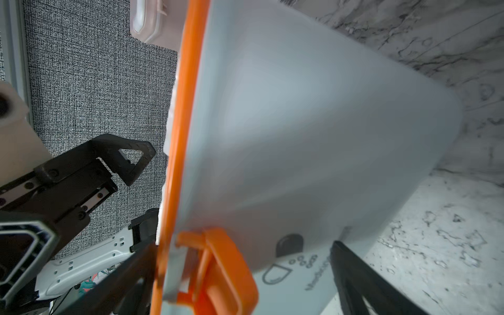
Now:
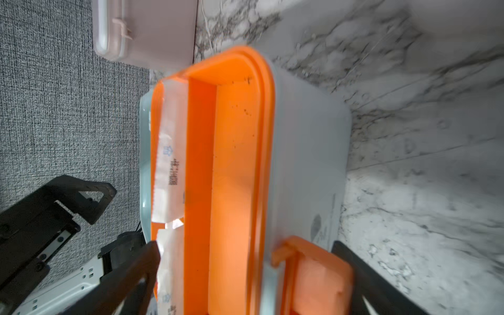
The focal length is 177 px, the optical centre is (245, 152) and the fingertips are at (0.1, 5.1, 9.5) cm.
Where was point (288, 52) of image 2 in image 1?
[329, 12]
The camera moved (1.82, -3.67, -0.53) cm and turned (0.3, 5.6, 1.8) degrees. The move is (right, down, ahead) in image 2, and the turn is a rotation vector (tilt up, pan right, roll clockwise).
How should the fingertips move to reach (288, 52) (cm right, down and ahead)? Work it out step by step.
Match in image 1: (329, 12)
Lens distortion: small
With the camera's turn undone = (329, 12) rotated by (-0.3, -5.6, -1.8) degrees = (304, 17)
Parallax in y = 17 − 52 = -35 px
Pixels from centre = 17 − 152 = -135 px
Depth = (focal length × move down − pixels from centre × move ahead) ÷ parallax = (177 × (-3.67) − (-135) × (-0.53)) ÷ (-35) = (-649.59 − 71.55) ÷ (-35) = -721.14 ÷ (-35) = 20.6 cm
Right of the camera ≈ 5.0 cm
Down from the camera ≈ -10.9 cm
From the fingertips = (right, down, depth) − fingertips = (5.0, -10.9, 20.6) − (0.1, 5.1, 9.5) = (4.9, -16.0, 11.1) cm
Between the fingers? no
